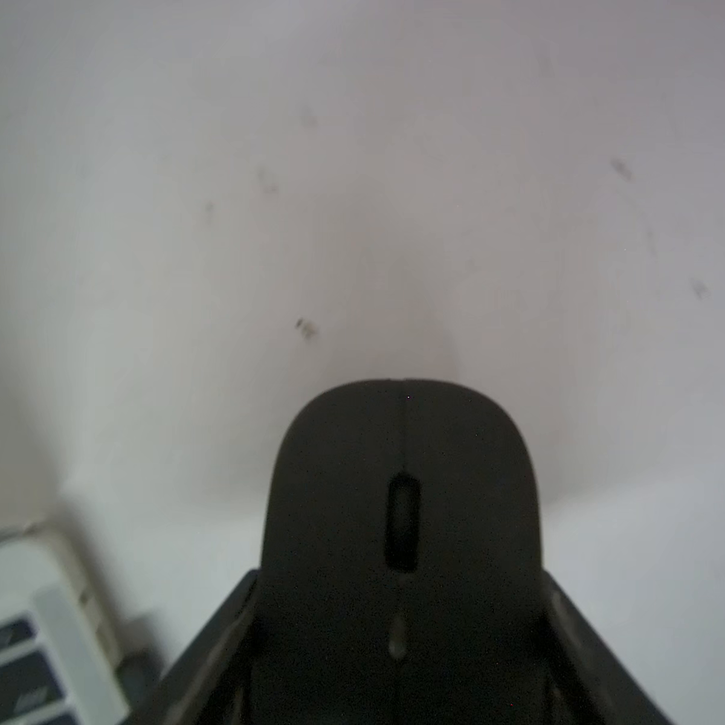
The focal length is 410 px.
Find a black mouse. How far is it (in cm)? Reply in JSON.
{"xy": [402, 477], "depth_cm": 7.7}
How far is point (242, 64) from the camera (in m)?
0.10
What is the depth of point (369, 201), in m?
0.11
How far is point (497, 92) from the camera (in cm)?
10.4
